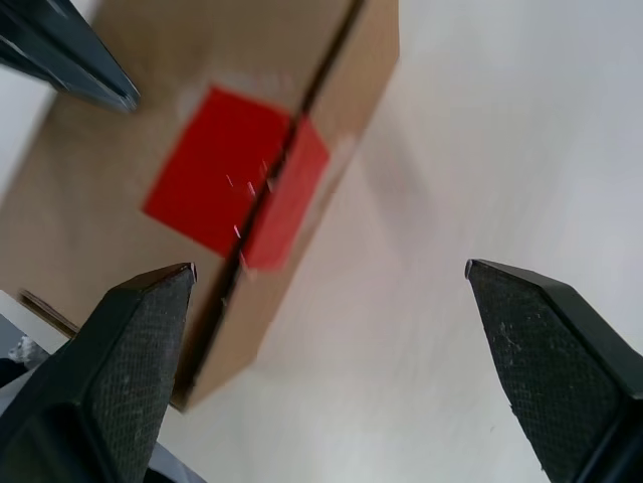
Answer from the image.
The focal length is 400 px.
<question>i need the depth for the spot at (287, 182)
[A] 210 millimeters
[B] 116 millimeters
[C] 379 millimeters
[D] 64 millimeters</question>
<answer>B</answer>
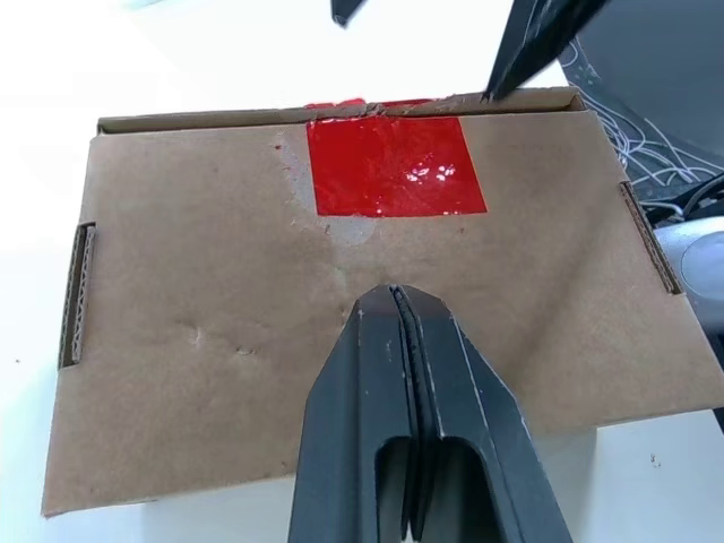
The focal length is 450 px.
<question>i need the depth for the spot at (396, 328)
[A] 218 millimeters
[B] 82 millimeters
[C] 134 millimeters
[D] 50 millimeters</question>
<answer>B</answer>
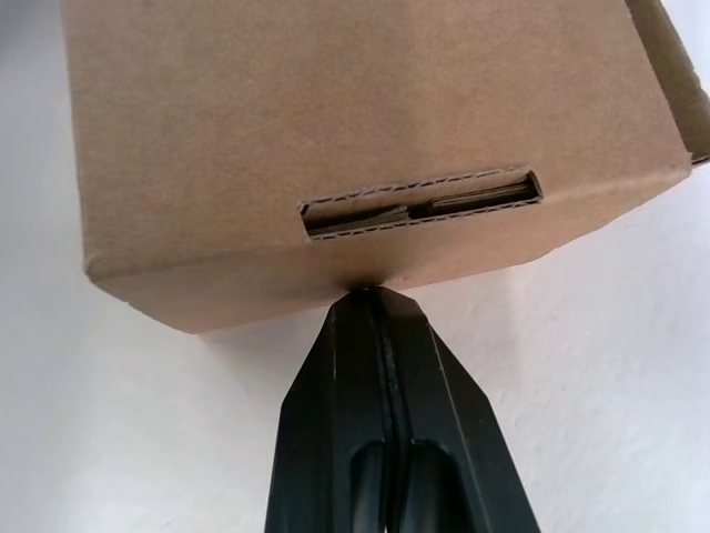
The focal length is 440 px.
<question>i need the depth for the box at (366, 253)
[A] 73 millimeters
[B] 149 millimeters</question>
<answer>A</answer>
